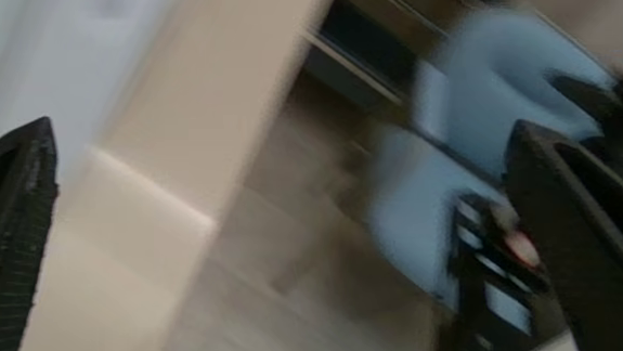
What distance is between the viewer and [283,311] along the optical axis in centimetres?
188.2

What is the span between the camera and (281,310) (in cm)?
188.2

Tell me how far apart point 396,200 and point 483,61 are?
410mm

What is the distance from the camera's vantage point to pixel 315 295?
2.000 meters

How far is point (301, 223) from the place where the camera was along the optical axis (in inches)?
81.22

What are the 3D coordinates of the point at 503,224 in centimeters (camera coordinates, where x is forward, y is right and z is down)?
(82.4, 21.2, 5.5)

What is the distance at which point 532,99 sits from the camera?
1720 millimetres

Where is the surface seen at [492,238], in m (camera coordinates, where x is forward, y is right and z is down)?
(0.827, 0.200, 0.071)

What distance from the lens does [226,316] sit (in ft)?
5.750

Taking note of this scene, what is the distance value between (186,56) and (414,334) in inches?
66.35

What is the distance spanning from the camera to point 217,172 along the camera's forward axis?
53.4 centimetres

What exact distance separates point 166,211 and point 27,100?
0.684ft

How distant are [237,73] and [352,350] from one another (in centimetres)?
145.5

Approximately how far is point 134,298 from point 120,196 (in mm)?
79

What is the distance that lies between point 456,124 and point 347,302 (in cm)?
69.1

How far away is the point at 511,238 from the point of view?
2.665ft

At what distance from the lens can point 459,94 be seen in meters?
1.665

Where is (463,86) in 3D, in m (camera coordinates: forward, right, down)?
(1.676, 0.342, -0.207)
